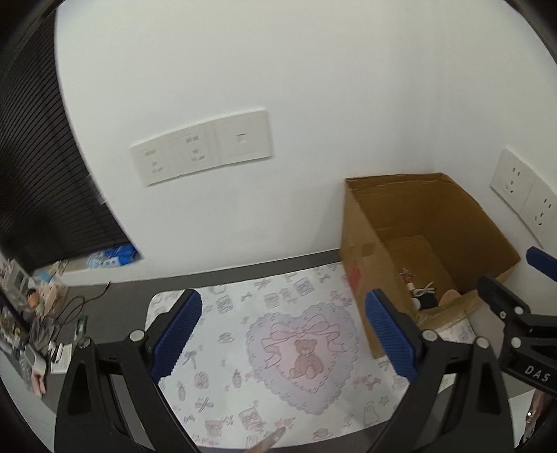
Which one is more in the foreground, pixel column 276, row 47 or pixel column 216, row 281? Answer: pixel column 276, row 47
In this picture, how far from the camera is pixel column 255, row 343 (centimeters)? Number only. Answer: 39
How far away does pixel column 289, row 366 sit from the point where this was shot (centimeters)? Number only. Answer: 35
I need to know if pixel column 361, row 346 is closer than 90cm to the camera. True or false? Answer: True
